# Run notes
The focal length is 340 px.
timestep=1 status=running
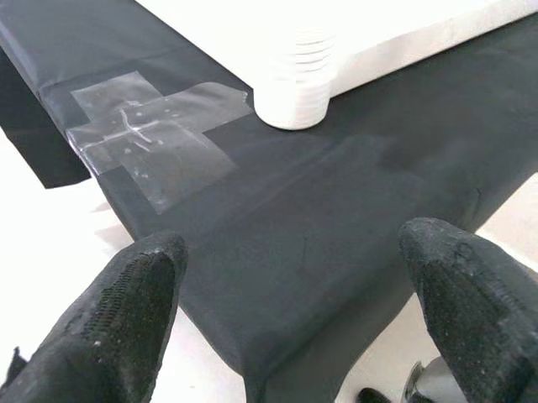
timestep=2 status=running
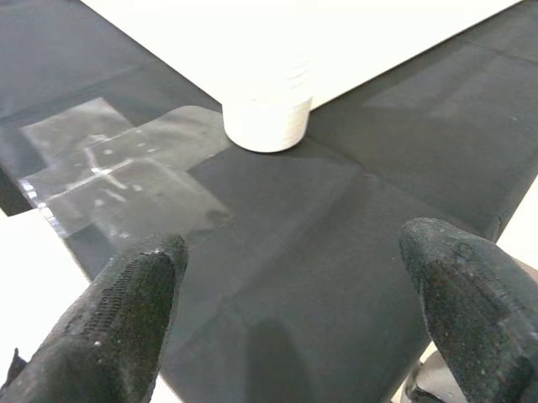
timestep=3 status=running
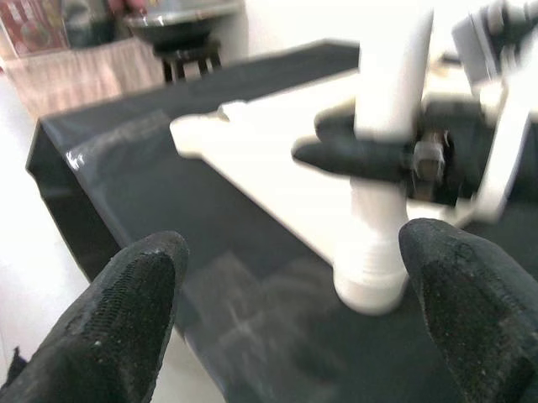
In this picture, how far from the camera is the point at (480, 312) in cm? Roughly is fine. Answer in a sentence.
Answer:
Looking through the camera, the point at (480, 312) is about 7 cm away.
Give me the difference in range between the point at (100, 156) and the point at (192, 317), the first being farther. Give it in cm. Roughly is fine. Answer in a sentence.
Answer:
In this image, the point at (100, 156) is behind the point at (192, 317) by roughly 26 cm.
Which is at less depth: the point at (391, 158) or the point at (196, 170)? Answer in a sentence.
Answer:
Of the point at (196, 170) and the point at (391, 158), the one nearer the lens is the point at (391, 158).
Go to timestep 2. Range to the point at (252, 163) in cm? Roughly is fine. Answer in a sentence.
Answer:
The camera sees the point at (252, 163) at a depth of 22 cm.
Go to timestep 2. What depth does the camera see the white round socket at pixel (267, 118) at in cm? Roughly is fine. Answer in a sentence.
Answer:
The white round socket at pixel (267, 118) is at a depth of 20 cm.
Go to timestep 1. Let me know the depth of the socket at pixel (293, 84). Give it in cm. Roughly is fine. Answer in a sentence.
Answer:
Judging by eye, the socket at pixel (293, 84) is 23 cm from the camera.
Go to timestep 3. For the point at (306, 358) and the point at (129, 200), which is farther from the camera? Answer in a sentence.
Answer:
Of the two, the point at (306, 358) and the point at (129, 200), the farther is the point at (129, 200).
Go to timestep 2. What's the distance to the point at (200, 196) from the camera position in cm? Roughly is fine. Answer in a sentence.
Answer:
Looking through the camera, the point at (200, 196) is about 20 cm away.
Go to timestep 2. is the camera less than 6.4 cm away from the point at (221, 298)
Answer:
no
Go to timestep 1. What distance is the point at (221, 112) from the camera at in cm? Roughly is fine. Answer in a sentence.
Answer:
Judging by eye, the point at (221, 112) is 26 cm from the camera.
